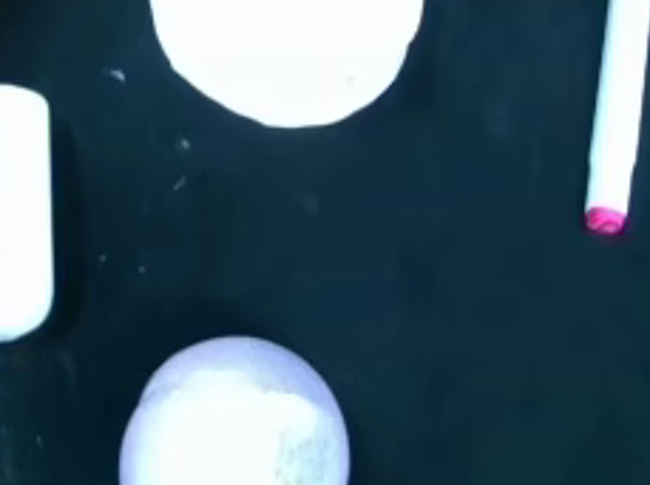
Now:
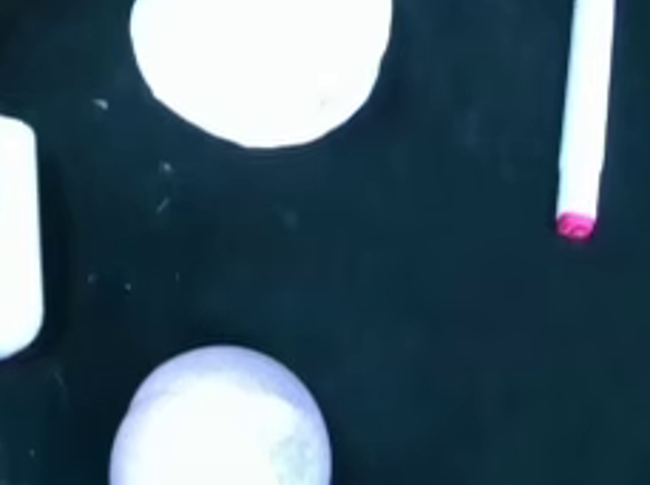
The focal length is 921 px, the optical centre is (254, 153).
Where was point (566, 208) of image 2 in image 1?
[595, 202]
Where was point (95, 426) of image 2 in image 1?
[104, 415]
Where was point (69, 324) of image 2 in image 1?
[80, 307]
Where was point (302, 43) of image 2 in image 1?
[330, 20]
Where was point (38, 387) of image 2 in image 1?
[46, 372]
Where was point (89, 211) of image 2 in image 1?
[103, 187]
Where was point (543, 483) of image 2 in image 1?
out of view
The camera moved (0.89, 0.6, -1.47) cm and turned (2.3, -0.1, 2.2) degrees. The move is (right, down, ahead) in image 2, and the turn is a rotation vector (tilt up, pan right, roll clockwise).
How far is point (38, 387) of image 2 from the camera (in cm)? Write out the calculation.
In image 1: (46, 372)
Lens distortion: small
Corrected for the turn = (46, 372) rotated by (-2.3, 0.1, -2.2) degrees = (55, 419)
Shift in y = 419 - 387 = 32 px
Pixels from centre = 419 - 153 = 266 px
Depth = (focal length · move down - pixels from centre · move ahead) / shift = (921 · 0.6 - 266 · (-1.47)) / 32 = (552.6 - (-391.02)) / 32 = 943.62 / 32 = 29.5 cm
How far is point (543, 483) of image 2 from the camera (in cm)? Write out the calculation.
In image 1: out of view, so can't triangulate
Depth by eye ≈ 31.7 cm
